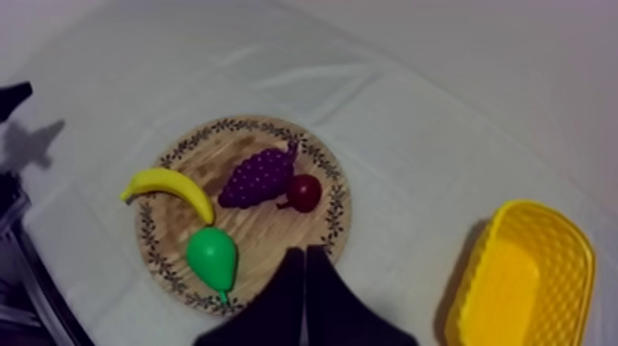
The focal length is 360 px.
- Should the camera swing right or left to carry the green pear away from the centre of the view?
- right
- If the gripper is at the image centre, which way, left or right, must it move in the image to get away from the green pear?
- right
